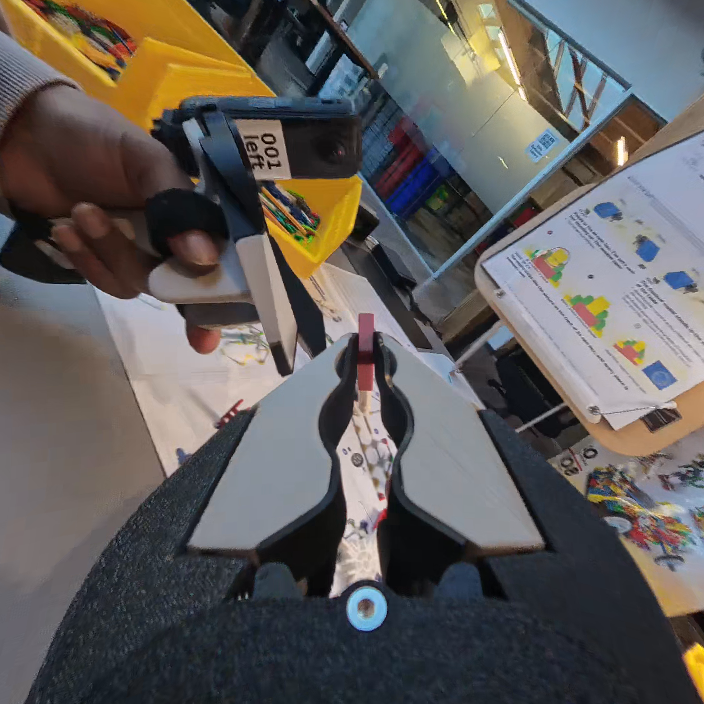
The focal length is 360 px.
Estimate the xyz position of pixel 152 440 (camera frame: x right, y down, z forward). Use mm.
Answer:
(-122, 55, 226)

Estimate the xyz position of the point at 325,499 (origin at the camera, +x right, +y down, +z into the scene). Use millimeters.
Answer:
(-5, 29, 70)

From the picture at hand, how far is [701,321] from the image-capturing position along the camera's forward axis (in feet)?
1.394

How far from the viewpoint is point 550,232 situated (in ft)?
1.693

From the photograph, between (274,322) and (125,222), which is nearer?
(274,322)

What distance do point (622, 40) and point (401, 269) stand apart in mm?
4344

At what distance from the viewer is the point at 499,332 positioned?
3.822 meters

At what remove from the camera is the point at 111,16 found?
1.866 ft

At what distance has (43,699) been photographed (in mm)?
46

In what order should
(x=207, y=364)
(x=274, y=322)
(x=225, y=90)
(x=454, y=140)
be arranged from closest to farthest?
(x=274, y=322) < (x=207, y=364) < (x=225, y=90) < (x=454, y=140)

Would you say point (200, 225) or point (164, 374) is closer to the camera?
point (200, 225)

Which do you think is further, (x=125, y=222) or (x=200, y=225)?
(x=125, y=222)

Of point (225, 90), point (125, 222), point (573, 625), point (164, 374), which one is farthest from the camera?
point (225, 90)

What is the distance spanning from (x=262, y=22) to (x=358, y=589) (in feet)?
15.130

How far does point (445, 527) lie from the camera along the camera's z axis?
64mm

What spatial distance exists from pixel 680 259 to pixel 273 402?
0.583 metres

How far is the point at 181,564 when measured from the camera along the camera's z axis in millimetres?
60

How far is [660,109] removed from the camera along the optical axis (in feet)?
10.106

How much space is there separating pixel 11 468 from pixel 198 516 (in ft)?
0.561

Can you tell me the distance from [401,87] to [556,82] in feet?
6.250

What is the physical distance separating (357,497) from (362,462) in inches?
1.55

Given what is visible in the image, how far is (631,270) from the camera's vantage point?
46.7 centimetres

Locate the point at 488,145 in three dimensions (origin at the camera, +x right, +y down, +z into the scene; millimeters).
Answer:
(1570, -2333, 4219)
